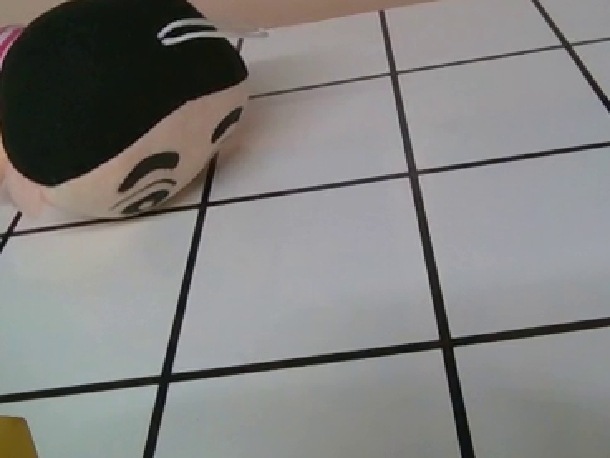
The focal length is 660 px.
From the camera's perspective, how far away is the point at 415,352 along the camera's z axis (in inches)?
8.81

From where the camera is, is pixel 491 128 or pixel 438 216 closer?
pixel 438 216

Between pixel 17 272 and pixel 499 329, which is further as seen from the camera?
pixel 17 272

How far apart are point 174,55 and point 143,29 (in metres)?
0.02

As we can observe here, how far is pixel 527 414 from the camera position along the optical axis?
0.20 m

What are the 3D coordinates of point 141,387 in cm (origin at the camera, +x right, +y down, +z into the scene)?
(-5.8, 5.6, 23.7)

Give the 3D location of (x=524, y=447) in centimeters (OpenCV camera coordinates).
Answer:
(6.4, 6.4, 18.9)

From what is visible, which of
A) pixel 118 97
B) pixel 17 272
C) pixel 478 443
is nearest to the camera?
pixel 478 443

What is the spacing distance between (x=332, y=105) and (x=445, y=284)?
0.15m

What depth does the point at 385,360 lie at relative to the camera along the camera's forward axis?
0.22m

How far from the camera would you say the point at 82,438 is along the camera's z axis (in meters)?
0.23

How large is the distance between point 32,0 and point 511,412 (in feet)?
1.43

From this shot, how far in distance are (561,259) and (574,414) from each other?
0.07 metres

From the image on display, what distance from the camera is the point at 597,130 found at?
297 mm

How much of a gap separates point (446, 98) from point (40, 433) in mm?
246

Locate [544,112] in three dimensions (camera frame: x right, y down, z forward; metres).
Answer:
(0.119, -0.058, 0.318)

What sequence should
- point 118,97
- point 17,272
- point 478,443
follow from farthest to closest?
point 17,272 → point 118,97 → point 478,443

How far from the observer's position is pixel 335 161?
0.32 m

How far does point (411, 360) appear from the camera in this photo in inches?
8.72

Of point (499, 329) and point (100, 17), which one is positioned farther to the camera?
point (100, 17)

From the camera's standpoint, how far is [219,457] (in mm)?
209

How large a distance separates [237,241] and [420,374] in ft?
0.35

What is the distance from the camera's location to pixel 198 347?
0.25 metres
